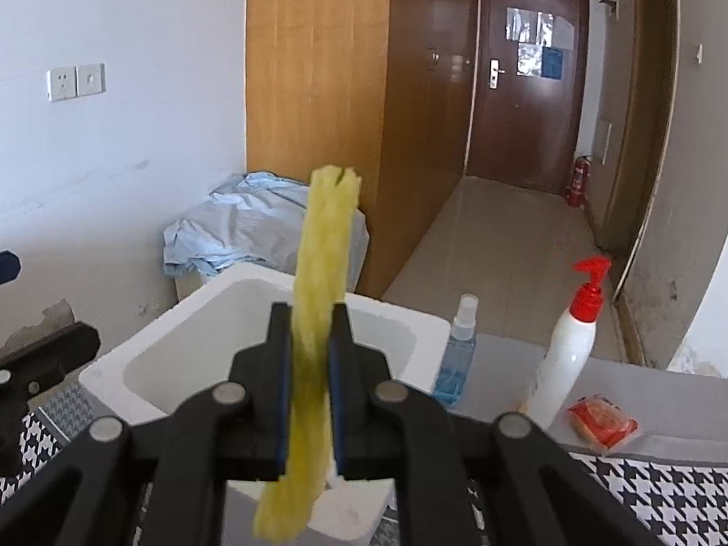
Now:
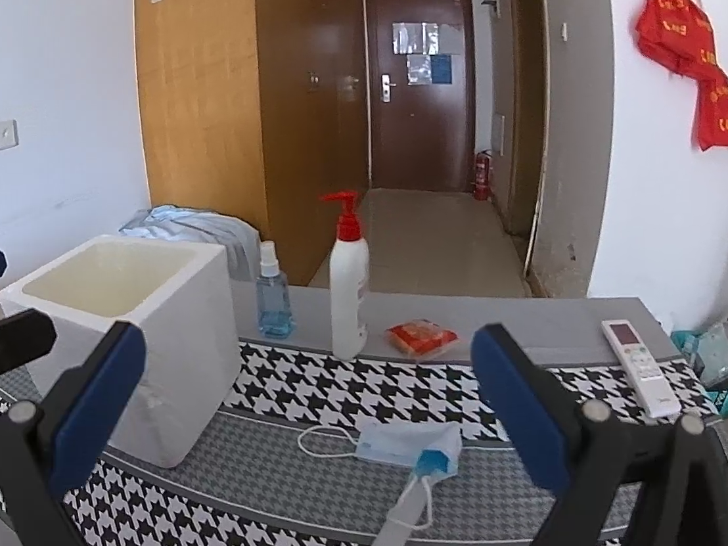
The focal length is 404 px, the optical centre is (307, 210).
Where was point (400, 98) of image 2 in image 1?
[506, 87]
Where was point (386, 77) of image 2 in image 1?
[495, 63]
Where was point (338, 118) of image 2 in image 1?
[448, 100]
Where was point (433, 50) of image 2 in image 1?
[546, 42]
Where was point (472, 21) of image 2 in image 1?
[588, 18]
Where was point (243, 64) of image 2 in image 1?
[369, 31]
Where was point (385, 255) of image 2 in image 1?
[470, 252]
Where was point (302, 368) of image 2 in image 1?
hidden
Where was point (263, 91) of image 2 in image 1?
[389, 64]
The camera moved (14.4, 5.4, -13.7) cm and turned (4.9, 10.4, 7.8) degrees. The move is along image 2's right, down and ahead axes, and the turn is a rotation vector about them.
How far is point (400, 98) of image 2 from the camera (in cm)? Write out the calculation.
Match in image 1: (506, 87)
Lens distortion: too large to triangulate
Estimated depth ≈ 369.2 cm
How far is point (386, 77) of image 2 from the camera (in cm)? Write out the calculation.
Match in image 1: (495, 63)
Lens distortion: too large to triangulate
Estimated depth ≈ 367.0 cm
